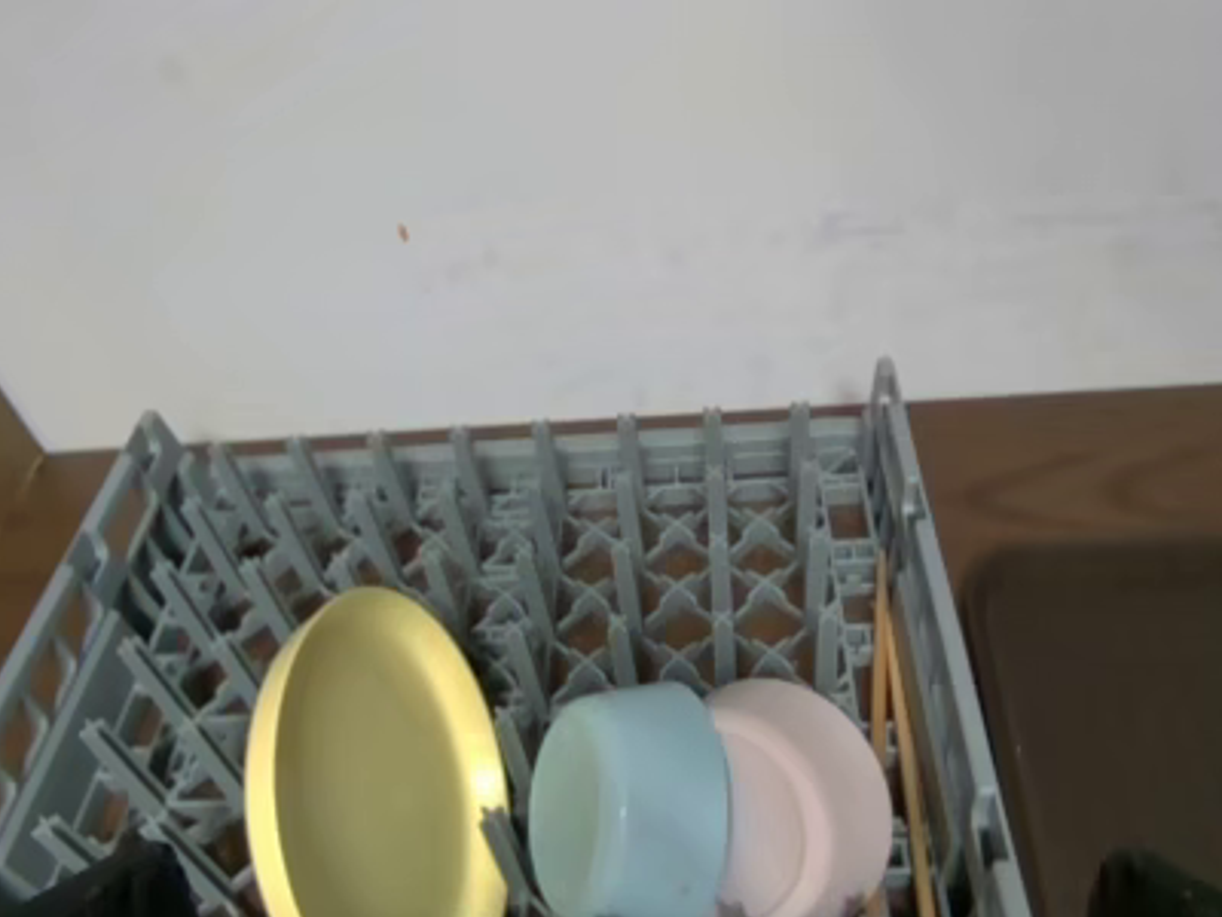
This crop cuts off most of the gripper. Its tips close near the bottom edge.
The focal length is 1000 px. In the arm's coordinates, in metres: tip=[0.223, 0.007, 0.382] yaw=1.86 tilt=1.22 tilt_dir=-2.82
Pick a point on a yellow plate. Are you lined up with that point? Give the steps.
Yellow plate: pixel (377, 780)
Where the gripper would land, going straight down: below the image
Gap right in the image ≈ -0.138 m
Gap up in the image ≈ 0.189 m
Image right, in the arm's axes = (cos(yaw), sin(yaw)) = (cos(1.86), sin(1.86)) = (-0.285, 0.958)
Image up, in the arm's axes = (-sin(yaw), cos(yaw)) = (-0.958, -0.285)
Move = gap right × image right + gap up × image up = -0.138 × (-0.285, 0.958) + 0.189 × (-0.958, -0.285) = (-0.142, -0.186) m
Goal = tip + move = (0.223, 0.007) + (-0.142, -0.186) = (0.081, -0.179) m
Length of the move = √((-0.142)² + (-0.186)²) = 0.234 m
Lined up (within 0.02 m)? 0.234 ≥ 0.02, so no
